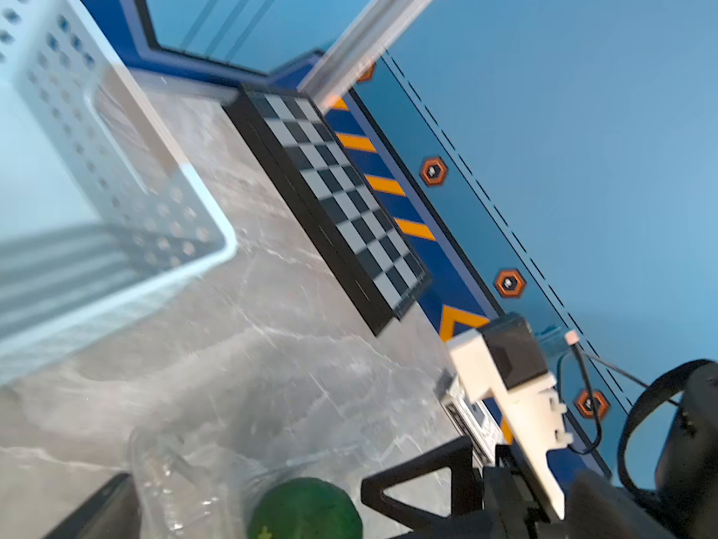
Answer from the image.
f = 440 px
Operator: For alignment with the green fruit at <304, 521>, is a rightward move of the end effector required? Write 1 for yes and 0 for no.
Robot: 0
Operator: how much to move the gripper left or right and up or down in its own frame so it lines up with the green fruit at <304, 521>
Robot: left 3.3 cm / down 15.9 cm
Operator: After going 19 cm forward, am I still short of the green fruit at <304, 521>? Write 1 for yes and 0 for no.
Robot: 0
